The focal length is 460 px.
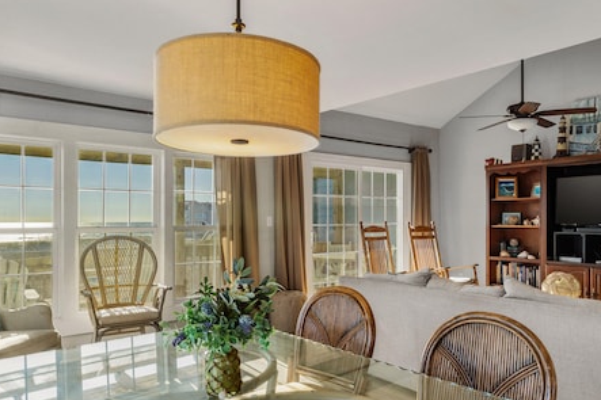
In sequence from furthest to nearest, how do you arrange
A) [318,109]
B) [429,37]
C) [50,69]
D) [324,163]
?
[324,163], [50,69], [429,37], [318,109]

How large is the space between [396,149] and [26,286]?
15.2ft

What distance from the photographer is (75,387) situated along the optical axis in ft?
5.94

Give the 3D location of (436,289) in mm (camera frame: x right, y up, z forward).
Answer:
(868, -573, 2899)

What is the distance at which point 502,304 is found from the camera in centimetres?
249

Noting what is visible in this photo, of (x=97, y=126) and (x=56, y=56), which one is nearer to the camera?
(x=56, y=56)

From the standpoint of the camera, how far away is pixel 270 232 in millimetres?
5183

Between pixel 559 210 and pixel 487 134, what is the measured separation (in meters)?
1.46

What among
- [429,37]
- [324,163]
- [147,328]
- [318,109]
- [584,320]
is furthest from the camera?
[324,163]

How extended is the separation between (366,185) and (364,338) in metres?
4.35

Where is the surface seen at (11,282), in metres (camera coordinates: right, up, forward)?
(-2.37, -0.68, 3.89)

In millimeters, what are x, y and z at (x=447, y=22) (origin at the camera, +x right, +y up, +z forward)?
(870, 1049, 2740)

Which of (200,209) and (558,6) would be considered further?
(200,209)

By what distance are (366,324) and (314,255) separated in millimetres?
3689

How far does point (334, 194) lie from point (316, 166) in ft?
1.56

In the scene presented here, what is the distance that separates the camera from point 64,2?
8.43 feet

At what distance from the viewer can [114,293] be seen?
13.4 ft

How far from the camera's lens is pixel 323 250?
5.81 meters

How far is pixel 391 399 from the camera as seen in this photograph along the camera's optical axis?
1.54m

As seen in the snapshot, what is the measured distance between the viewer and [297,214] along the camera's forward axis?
524 centimetres

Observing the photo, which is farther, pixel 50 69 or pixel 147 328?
pixel 147 328

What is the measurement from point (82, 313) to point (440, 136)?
17.6 ft

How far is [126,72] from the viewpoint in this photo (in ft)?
12.3
